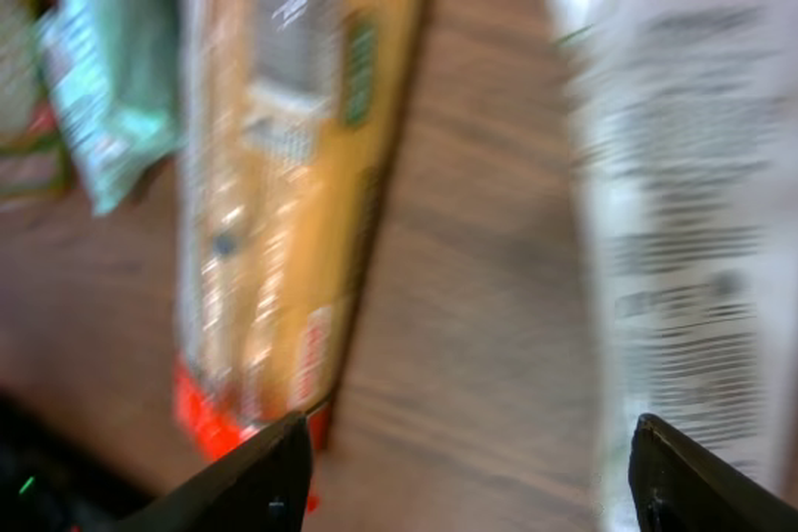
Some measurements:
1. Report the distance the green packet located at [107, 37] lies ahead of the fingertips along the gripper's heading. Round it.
9 centimeters
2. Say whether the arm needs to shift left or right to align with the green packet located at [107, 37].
left
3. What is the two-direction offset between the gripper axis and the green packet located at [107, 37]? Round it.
left: 11 centimeters, up: 7 centimeters
